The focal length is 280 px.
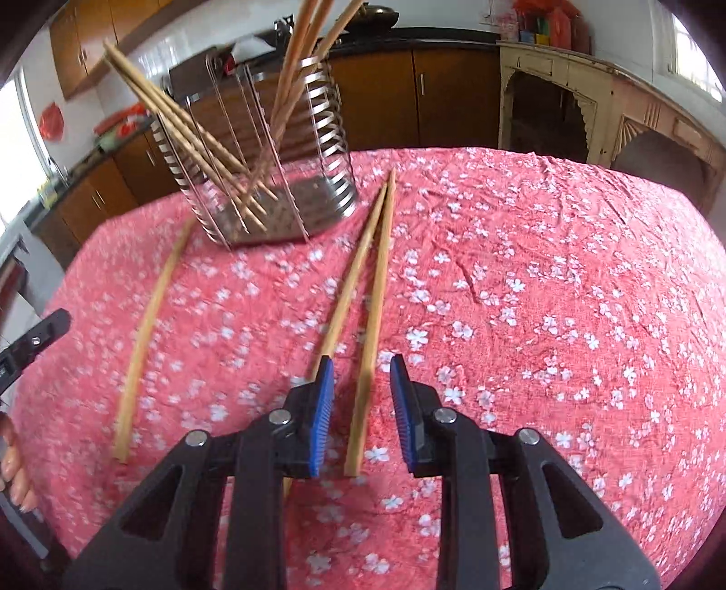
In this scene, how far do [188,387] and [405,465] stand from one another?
135mm

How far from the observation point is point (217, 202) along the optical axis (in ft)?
0.64

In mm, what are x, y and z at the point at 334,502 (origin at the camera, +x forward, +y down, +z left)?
(100, 92, 12)

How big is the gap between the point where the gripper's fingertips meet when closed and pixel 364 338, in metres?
0.03

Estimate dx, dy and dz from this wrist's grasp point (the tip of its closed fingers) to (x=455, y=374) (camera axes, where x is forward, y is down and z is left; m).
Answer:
(0.002, 0.003, -0.046)

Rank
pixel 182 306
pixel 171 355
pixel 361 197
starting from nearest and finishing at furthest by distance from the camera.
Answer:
1. pixel 171 355
2. pixel 182 306
3. pixel 361 197

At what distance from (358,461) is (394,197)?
0.20 metres

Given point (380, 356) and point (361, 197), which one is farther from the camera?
point (361, 197)

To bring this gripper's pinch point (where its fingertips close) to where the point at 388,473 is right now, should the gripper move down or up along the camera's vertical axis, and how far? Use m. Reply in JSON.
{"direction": "down", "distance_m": 0.042}

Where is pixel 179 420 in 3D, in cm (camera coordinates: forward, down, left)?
(13.0, 7.5, 11.1)

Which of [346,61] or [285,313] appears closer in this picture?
[285,313]

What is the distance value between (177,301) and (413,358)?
0.620 feet

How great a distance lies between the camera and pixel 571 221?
0.623ft

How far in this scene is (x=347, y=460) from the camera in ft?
0.36

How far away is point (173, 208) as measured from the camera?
0.31 m

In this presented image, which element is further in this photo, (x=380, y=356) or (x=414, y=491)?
(x=380, y=356)

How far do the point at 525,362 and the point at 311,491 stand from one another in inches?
4.90

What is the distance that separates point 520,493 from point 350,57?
4.402 feet

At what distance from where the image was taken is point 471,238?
190mm

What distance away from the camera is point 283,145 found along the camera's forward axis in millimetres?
159

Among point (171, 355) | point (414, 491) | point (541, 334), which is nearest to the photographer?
point (414, 491)

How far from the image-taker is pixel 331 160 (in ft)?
0.58

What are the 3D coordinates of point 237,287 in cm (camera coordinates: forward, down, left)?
(19.1, -0.6, 9.2)

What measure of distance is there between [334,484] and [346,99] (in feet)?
4.39

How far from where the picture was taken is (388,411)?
0.12m

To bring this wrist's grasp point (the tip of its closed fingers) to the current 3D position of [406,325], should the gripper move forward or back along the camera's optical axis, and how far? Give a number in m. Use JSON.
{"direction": "forward", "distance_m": 0.024}

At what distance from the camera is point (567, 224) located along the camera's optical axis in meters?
0.19
